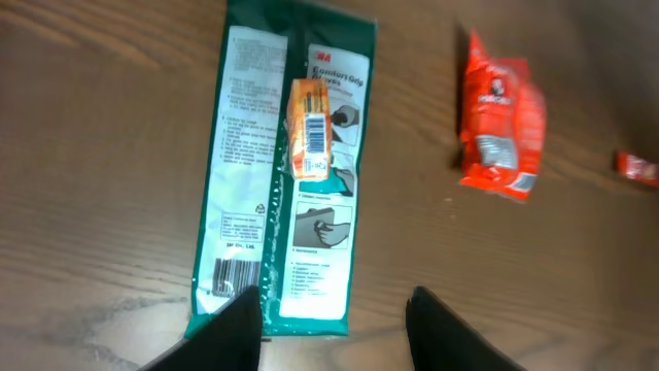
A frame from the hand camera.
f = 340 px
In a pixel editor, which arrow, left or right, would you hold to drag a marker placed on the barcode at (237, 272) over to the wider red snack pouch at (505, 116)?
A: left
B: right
B

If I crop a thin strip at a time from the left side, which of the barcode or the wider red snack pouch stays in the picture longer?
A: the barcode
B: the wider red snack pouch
B

